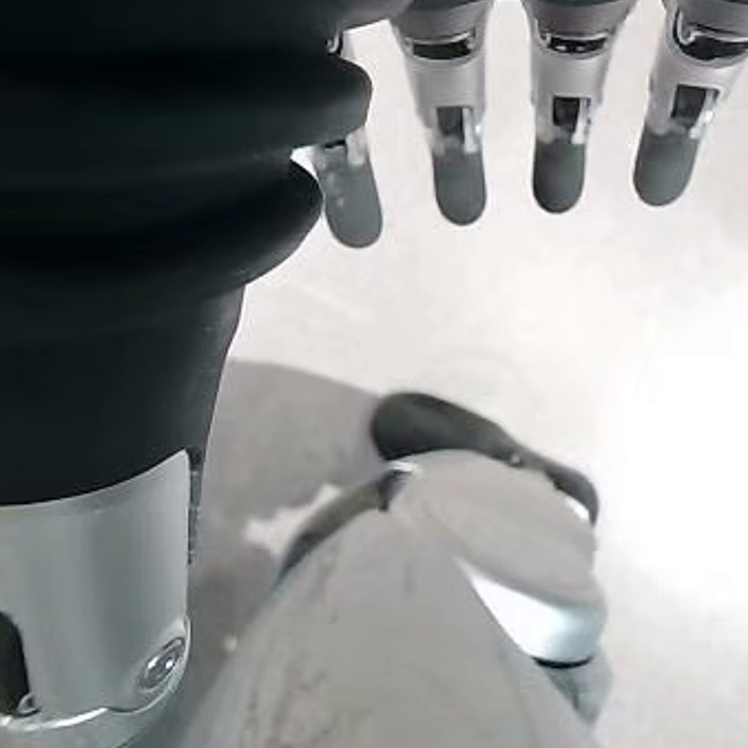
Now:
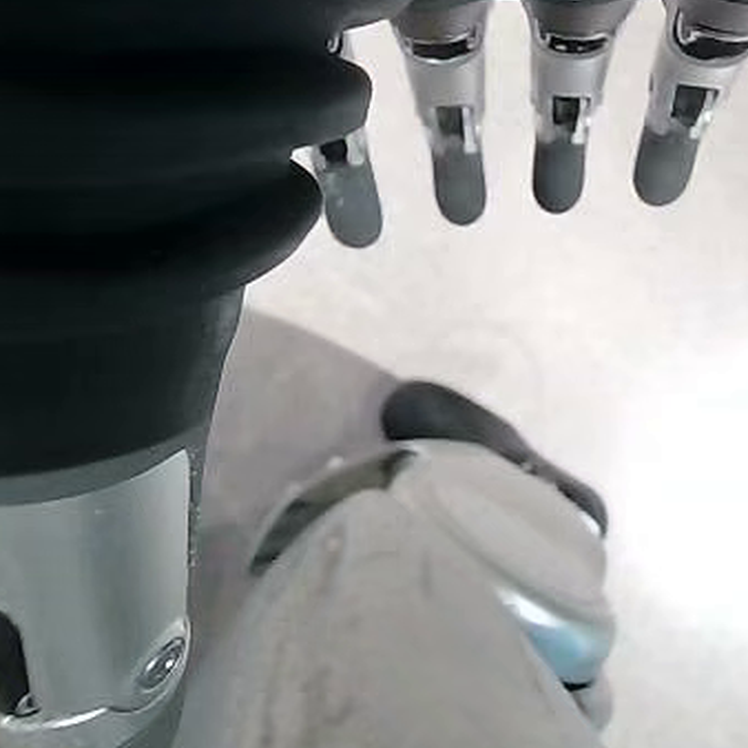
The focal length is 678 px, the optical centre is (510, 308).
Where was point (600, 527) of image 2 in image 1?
[589, 512]
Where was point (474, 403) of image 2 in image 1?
[462, 408]
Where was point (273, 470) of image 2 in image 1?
[272, 494]
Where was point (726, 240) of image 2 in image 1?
[678, 221]
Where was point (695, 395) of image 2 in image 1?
[667, 371]
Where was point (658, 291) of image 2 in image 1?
[620, 277]
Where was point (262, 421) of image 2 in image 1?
[255, 449]
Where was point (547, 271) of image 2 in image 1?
[513, 271]
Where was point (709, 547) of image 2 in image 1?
[697, 514]
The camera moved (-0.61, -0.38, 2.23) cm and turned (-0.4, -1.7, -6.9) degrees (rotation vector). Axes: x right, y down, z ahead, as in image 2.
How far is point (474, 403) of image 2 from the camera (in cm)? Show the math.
Match in image 1: (462, 408)
Lens distortion: small
With the camera's turn undone = (462, 408) rotated by (0.4, 1.7, 6.9) degrees = (471, 398)
Parallax in y = 398 - 403 = -5 px, too small to triangulate
Depth by eye: about 51.5 cm
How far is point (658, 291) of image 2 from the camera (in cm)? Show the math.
Match in image 1: (620, 277)
Lens distortion: small
With the camera's turn undone = (620, 277) rotated by (0.4, 1.7, 6.9) degrees = (644, 287)
Parallax in x = 644 - 658 = -14 px
Pixels from centre = 644 - 510 = 134 px
Depth = (focal length * move right - pixels from centre * move ahead) / parallax = (678 * (-0.61) - 134 * 2.23) / (-14) = (-413.58 - 298.82) / (-14) = -712.4 / (-14) = 50.9 cm
